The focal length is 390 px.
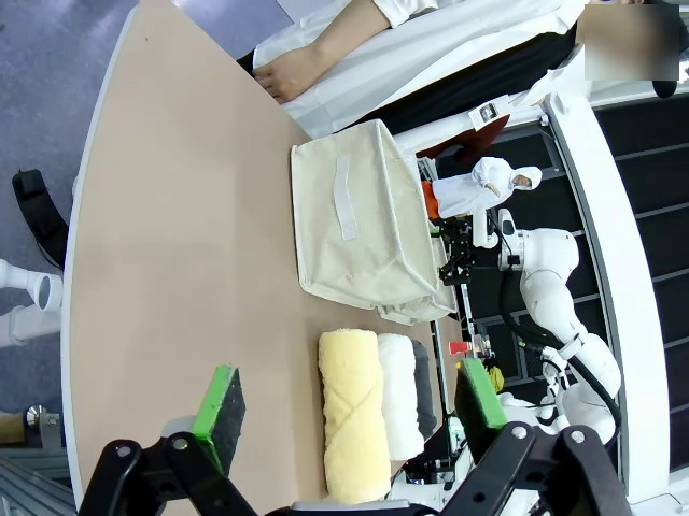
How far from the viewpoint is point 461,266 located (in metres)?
0.797

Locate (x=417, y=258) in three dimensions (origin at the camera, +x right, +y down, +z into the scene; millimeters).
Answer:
(138, -11, 723)

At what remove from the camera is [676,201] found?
310.5 centimetres

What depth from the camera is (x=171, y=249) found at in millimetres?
297

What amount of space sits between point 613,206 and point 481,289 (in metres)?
1.793

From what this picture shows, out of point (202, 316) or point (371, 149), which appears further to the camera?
point (371, 149)

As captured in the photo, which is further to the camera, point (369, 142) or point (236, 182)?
point (369, 142)

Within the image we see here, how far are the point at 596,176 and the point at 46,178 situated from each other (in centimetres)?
456.8

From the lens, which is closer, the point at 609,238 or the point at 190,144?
the point at 190,144

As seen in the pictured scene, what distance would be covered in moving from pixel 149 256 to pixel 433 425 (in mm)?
656

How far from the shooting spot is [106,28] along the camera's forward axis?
1177 millimetres

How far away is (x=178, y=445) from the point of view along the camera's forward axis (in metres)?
0.092

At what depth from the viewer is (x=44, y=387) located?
812mm

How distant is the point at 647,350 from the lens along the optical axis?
3013 millimetres

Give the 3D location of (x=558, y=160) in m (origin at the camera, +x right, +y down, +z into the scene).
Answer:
(2.431, -1.176, 3.857)

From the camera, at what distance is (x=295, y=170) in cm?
53.5

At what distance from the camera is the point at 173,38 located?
333 millimetres

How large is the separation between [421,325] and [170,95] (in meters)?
0.952

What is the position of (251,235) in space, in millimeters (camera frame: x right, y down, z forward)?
(-100, -31, 413)

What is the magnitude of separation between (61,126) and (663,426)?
500.8cm

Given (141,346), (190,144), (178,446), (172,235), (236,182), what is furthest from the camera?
(236,182)

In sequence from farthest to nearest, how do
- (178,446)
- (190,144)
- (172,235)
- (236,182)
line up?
(236,182) > (190,144) > (172,235) > (178,446)

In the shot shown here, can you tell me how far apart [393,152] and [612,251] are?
3.861 meters
